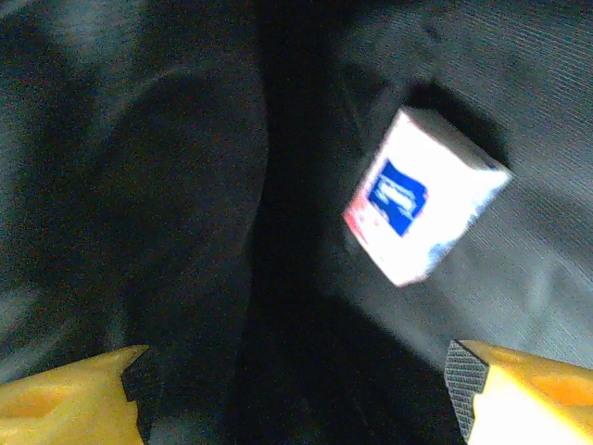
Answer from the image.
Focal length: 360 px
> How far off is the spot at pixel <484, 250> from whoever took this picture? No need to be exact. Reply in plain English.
The spot at pixel <484, 250> has a depth from the camera of 19 centimetres.
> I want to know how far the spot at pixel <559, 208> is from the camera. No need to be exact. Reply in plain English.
The spot at pixel <559, 208> has a depth from the camera of 16 centimetres.
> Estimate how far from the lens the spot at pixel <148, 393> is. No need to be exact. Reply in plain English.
Relative to the camera, the spot at pixel <148, 393> sits at a depth of 9 centimetres.
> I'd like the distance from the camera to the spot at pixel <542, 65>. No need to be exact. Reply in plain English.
As far as I can tell, the spot at pixel <542, 65> is 16 centimetres from the camera.
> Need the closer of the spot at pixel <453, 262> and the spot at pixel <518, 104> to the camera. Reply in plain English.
Between the spot at pixel <453, 262> and the spot at pixel <518, 104>, the one that comes first in depth is the spot at pixel <518, 104>.
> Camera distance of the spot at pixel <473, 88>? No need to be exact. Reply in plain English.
The depth of the spot at pixel <473, 88> is 19 centimetres.
